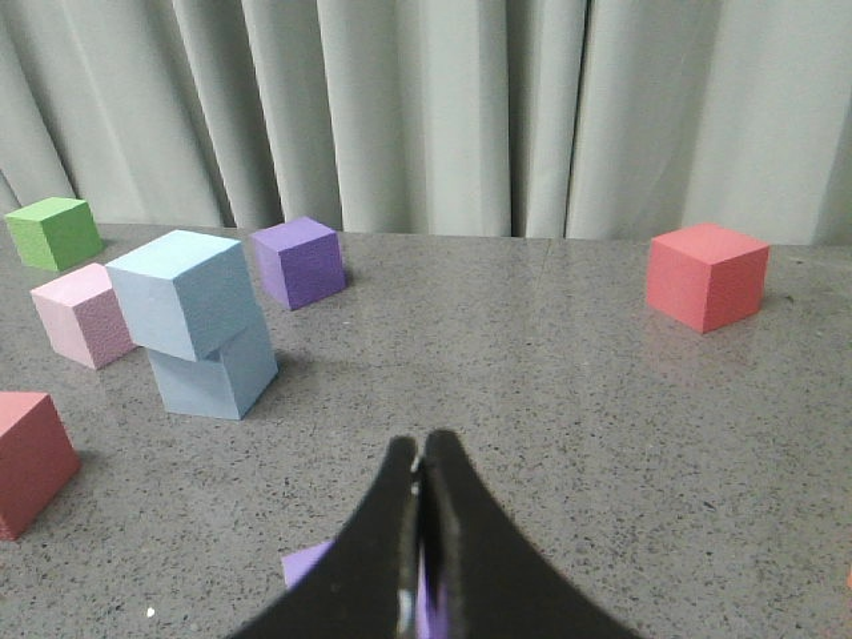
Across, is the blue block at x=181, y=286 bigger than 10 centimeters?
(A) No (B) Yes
A
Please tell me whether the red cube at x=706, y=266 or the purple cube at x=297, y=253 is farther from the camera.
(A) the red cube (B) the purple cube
B
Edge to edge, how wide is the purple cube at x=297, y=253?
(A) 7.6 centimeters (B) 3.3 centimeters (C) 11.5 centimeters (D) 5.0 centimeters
A
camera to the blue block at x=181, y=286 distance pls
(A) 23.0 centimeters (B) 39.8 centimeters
B
